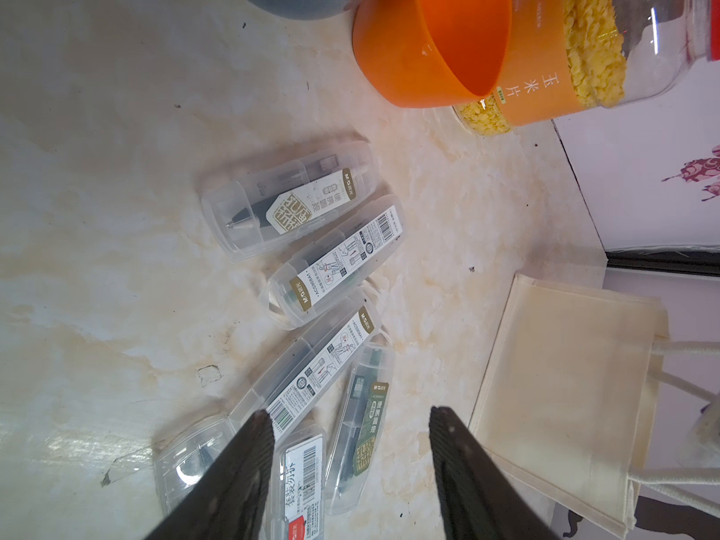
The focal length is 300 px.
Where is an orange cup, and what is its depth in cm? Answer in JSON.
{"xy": [430, 47], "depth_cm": 18.5}
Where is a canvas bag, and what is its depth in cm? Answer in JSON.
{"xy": [562, 420], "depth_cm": 33.6}
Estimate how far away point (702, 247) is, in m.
0.681
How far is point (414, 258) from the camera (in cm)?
30.4
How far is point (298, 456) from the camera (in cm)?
21.7
